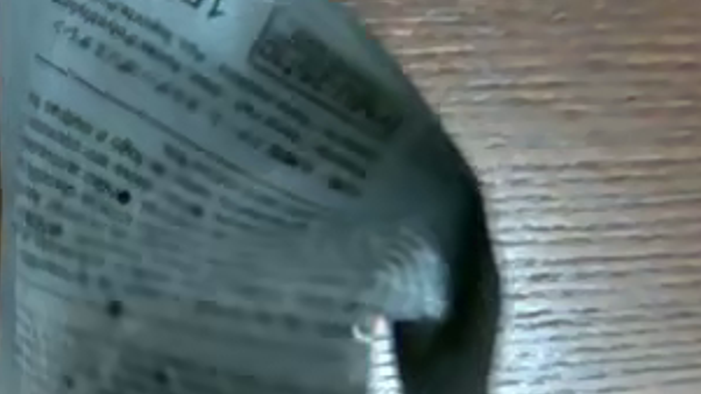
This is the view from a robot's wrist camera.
Prompt: How far away from the viewer does the packet near 196,297 sit?
Response: 8.2 centimetres

Prompt: how far apart the packet near 196,297 and the spot at pixel 688,68
Response: 7.1 centimetres

Prompt: From this vantage point, how far off is the spot at pixel 187,92?
Response: 7.9 centimetres

Prompt: Determine whether the spot at pixel 529,127 or the spot at pixel 299,52 is closer to the camera.
Response: the spot at pixel 299,52

